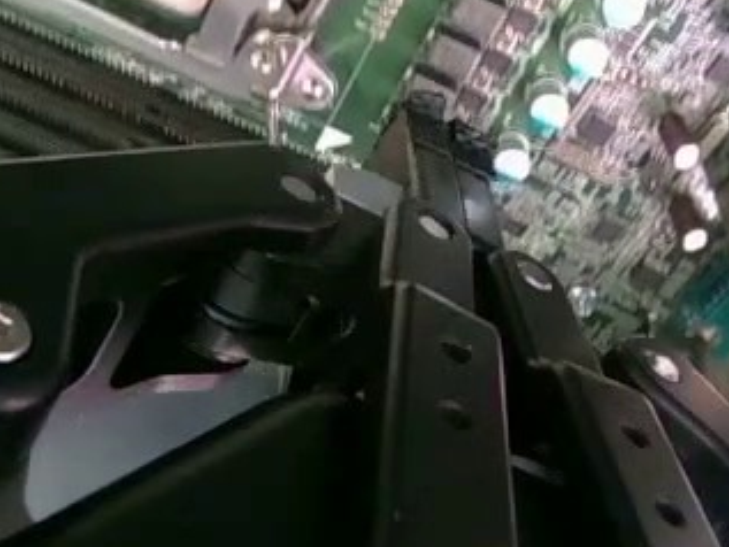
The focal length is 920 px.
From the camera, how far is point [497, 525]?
Roughly 73mm.
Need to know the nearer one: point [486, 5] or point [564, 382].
Point [564, 382].
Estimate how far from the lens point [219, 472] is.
Roughly 75mm.
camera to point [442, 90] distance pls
Roughly 186mm.
